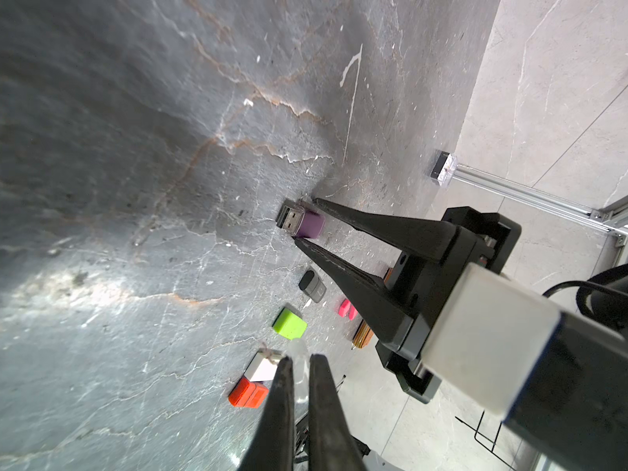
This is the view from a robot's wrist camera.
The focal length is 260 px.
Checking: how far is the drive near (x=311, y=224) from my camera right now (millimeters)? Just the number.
168
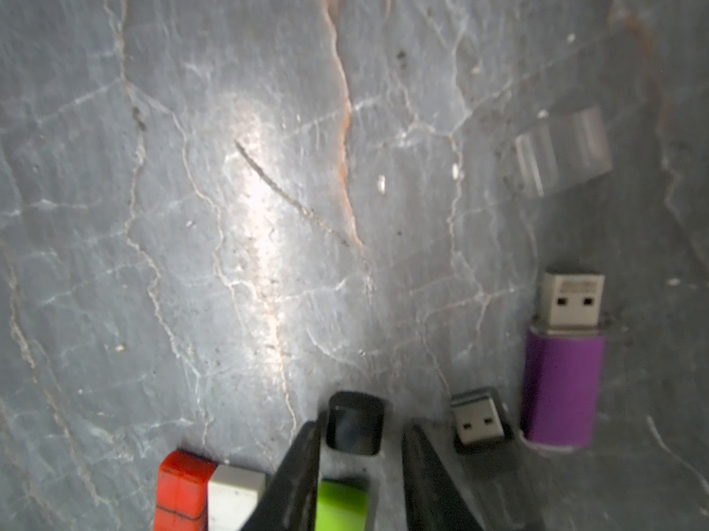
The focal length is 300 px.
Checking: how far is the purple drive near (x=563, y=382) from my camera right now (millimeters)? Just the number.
75
